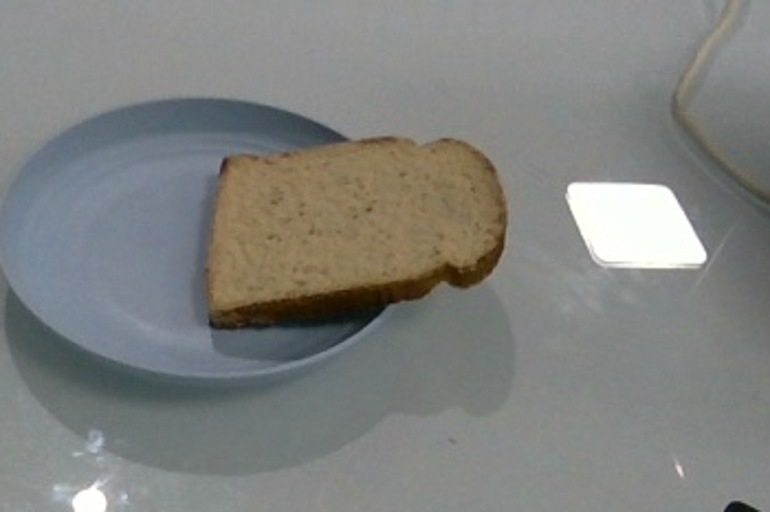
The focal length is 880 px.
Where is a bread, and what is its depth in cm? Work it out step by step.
Location: (346, 227)
Opposite edges: (209, 245), (503, 208)
Apparent size = √((503 - 209)² + (245 - 208)²) = 296 px
Real size ≈ 13.5 cm
Distance from the camera = focal length × real size / apparent size = 880 × 13.5 / 296 = 40.1 cm
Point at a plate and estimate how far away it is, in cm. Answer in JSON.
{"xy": [106, 212], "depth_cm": 45.1}
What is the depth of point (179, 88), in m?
0.540
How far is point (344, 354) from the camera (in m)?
0.398
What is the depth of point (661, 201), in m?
0.495
